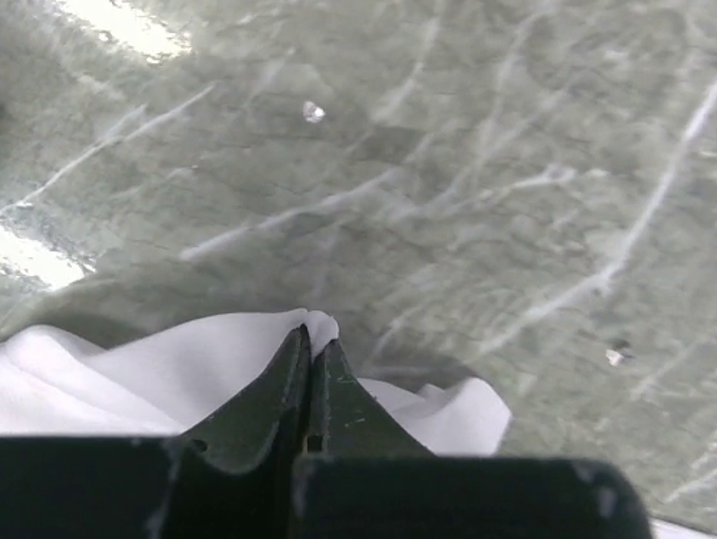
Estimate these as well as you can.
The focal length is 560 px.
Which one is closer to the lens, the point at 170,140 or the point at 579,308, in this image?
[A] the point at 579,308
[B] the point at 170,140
B

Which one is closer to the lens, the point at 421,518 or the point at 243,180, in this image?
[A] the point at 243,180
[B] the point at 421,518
B

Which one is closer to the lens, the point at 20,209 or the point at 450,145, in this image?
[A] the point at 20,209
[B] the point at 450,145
A

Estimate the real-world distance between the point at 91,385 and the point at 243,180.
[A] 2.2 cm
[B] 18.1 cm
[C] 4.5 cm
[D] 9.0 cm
D

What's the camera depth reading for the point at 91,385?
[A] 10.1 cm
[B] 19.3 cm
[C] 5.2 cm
B

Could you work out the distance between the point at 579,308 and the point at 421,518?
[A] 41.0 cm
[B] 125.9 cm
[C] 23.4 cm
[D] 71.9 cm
C

